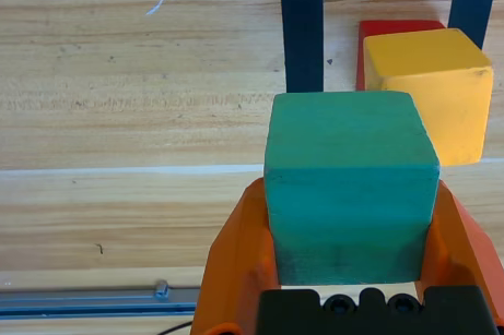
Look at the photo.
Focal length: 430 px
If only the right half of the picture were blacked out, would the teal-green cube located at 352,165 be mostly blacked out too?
Yes.
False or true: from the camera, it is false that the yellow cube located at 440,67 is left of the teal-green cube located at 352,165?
True.
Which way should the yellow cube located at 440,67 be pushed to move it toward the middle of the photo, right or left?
Left.
